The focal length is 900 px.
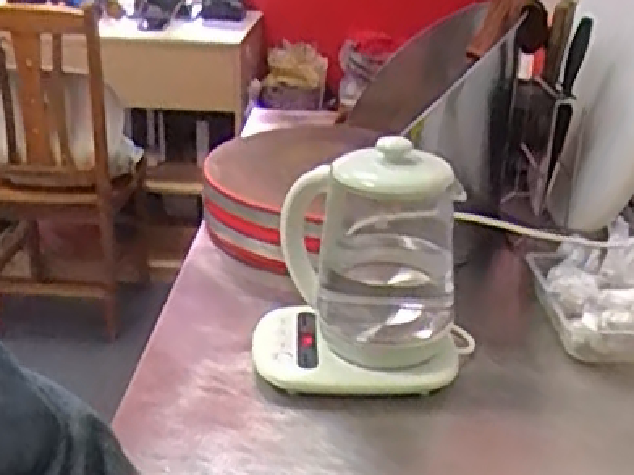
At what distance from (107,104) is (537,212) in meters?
1.476

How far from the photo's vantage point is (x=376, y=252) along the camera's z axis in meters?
1.034

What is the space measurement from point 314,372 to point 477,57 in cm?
53.1

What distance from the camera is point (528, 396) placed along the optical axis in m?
0.985

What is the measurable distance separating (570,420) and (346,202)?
13.59 inches

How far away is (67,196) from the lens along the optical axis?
262.2 cm

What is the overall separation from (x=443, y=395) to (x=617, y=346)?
266 millimetres

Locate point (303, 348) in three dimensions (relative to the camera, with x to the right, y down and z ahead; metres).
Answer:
(-0.015, 0.121, 0.982)

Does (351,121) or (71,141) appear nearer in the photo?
(351,121)

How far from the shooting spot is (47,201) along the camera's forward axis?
2.697m

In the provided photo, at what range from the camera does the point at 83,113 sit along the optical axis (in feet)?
8.125

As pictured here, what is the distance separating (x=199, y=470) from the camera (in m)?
0.797

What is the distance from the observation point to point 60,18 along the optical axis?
2383 millimetres

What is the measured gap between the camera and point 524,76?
4.886 feet

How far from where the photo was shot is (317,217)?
105.3 cm

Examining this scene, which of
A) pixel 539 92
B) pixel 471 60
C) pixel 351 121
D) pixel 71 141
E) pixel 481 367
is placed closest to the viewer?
pixel 481 367

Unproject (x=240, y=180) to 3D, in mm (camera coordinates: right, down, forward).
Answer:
(-109, -82, 1287)

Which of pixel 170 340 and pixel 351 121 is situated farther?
pixel 351 121

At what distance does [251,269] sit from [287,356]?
298mm

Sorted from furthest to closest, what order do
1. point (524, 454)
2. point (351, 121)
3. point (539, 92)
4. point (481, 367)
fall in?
point (351, 121) > point (539, 92) > point (481, 367) > point (524, 454)

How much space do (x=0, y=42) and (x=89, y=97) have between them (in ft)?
0.963

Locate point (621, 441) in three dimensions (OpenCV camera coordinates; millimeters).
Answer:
(308, 207, 899)

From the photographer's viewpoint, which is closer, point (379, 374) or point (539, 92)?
point (379, 374)
